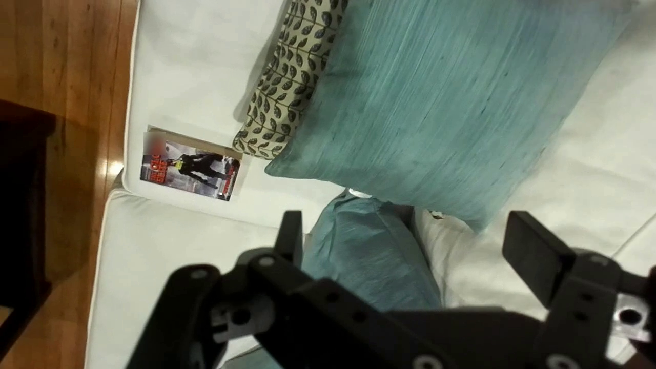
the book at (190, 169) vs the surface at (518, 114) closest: surface at (518, 114)
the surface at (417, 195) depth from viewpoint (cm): 54
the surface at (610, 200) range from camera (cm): 51
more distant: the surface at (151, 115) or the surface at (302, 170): surface at (151, 115)
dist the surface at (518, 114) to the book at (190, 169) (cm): 56
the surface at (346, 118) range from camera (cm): 46
